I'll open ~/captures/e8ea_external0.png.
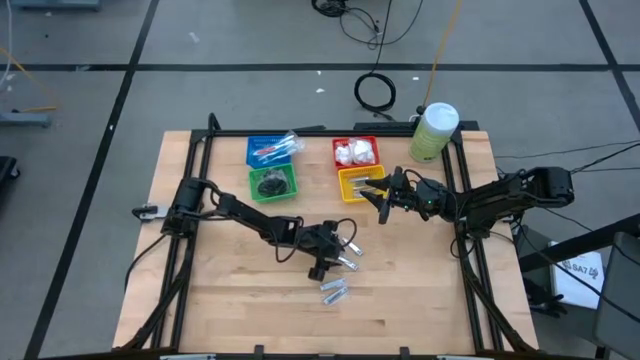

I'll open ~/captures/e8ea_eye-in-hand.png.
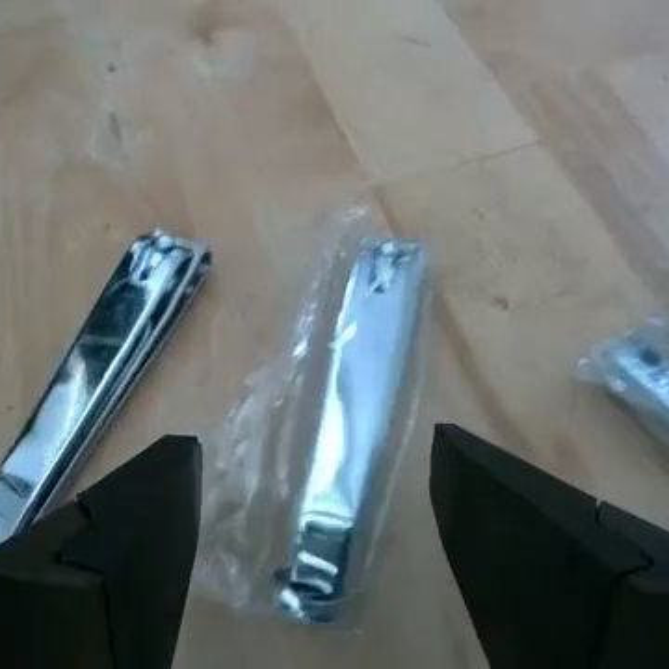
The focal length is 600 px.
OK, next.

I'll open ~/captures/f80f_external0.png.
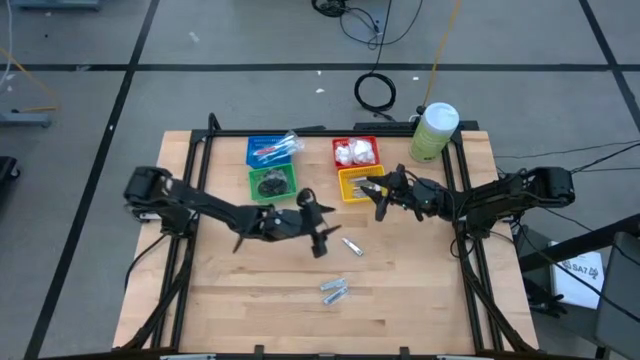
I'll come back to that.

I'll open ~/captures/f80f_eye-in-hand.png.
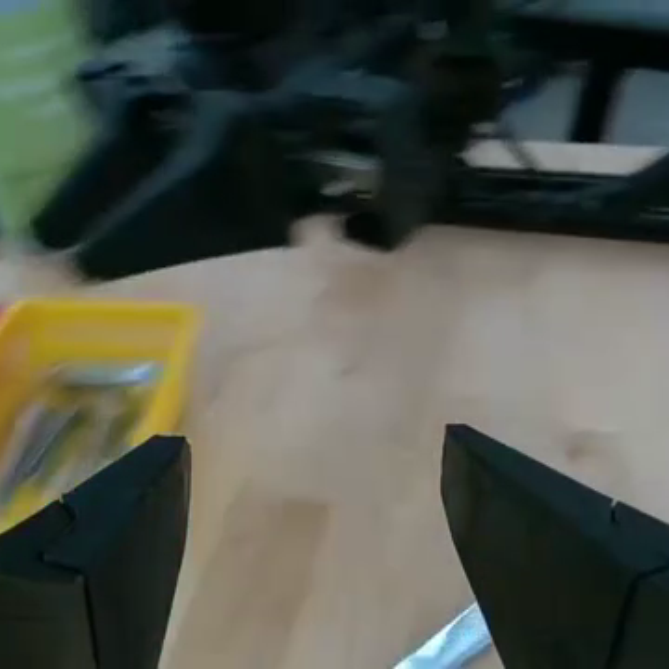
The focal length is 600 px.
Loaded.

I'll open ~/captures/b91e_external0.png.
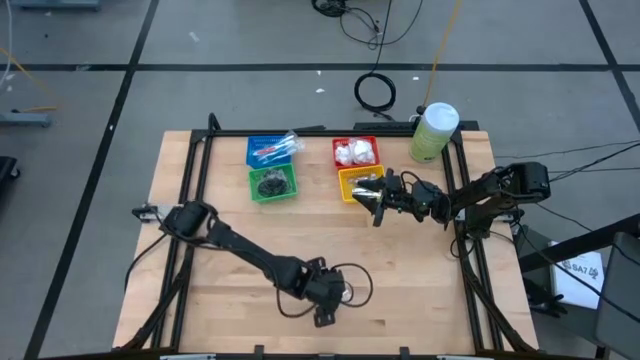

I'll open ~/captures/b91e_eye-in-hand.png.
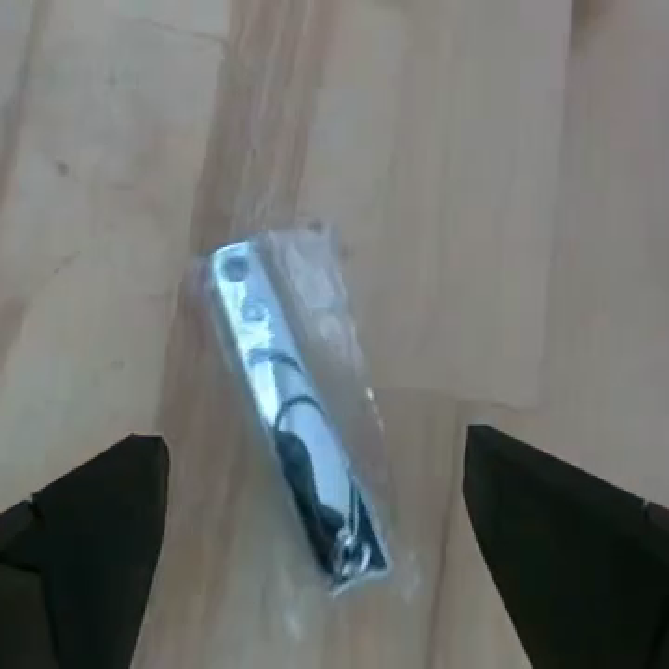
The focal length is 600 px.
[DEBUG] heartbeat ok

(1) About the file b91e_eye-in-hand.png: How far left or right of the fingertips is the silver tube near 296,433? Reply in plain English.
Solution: I'd say 0.002 m left.
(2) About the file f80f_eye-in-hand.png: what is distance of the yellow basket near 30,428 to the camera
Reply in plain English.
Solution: 0.341 m, roughly.
